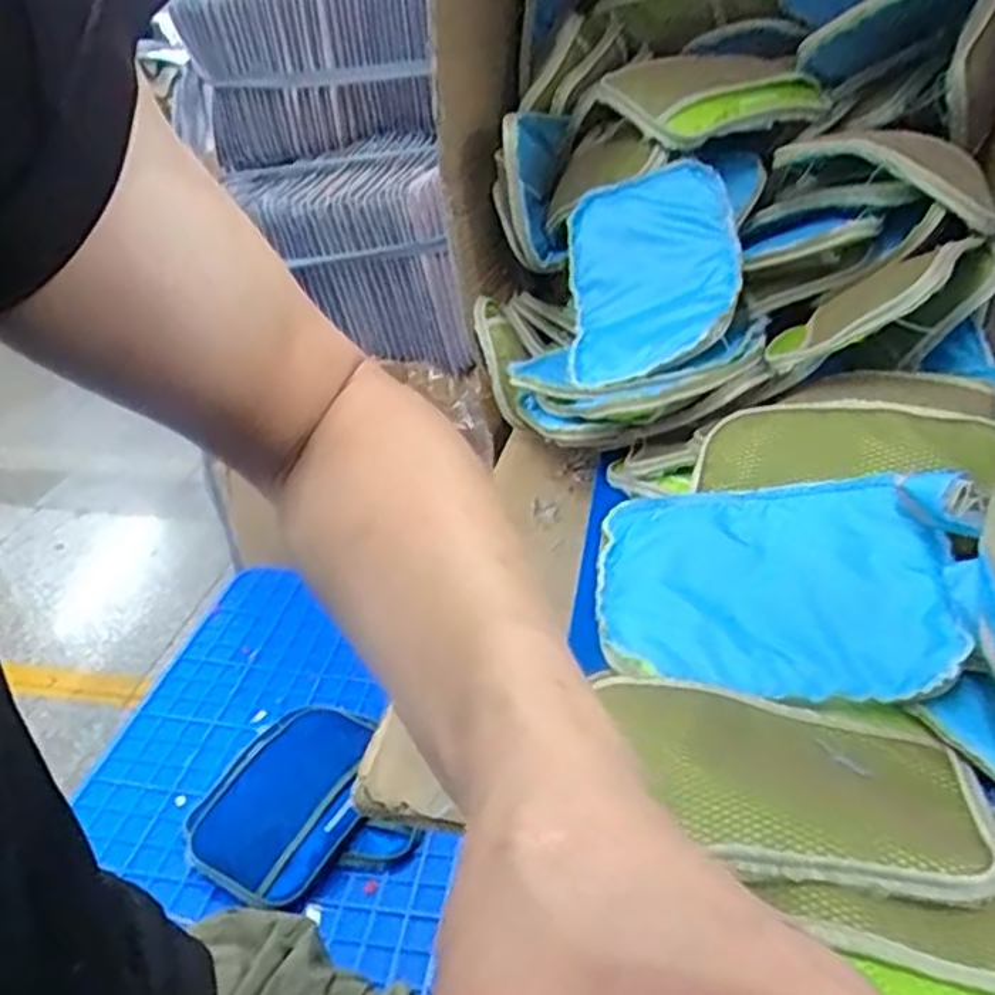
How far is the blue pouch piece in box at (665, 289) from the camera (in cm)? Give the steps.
Edges: (655, 169), (654, 373)
True span ≈ 16.1 cm
Span in the image = √((655 − 654)² + (373 − 169)²) = 204 px
Focal length ≈ 850 px
Distance from the camera = focal length × true span / span in the image = 850 × 16.1 / 204 = 67.1 cm
